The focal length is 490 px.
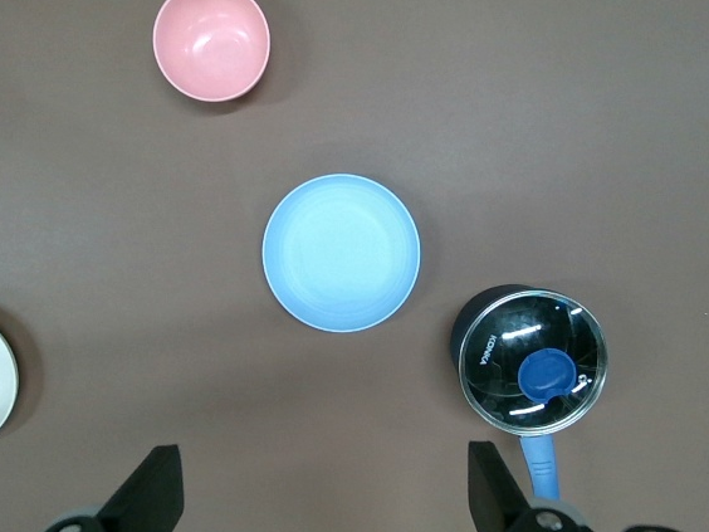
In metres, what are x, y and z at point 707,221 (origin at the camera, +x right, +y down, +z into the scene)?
(0.454, -0.057, 0.618)

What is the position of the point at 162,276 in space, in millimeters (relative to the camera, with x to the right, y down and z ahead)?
(-255, 14, 647)

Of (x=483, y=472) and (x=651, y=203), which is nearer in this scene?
(x=483, y=472)

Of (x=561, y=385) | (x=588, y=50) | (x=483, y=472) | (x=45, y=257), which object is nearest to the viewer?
(x=483, y=472)

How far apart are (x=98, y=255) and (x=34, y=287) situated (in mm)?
99

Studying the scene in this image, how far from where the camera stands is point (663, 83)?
604mm

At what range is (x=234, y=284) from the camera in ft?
2.117

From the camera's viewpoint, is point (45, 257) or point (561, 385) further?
point (45, 257)

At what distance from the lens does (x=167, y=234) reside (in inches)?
25.27

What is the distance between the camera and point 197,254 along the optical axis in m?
0.643

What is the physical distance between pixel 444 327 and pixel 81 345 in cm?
49.1

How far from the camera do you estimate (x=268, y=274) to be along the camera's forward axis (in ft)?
2.033

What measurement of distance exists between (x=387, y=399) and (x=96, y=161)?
19.55 inches

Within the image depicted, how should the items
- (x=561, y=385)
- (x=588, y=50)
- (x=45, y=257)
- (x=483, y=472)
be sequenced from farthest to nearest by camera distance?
1. (x=45, y=257)
2. (x=588, y=50)
3. (x=561, y=385)
4. (x=483, y=472)

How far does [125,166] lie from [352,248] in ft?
1.035

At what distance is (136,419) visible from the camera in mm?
663

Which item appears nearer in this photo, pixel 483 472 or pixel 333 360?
pixel 483 472

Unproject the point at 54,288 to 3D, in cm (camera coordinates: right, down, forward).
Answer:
(-40.3, 3.1, 65.1)

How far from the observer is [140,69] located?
2.046 ft

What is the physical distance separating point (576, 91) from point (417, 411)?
1.514 feet

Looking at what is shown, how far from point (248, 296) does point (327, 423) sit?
0.666 feet

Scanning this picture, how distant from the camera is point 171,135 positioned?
63.0 cm

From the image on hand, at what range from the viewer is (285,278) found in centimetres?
63.0
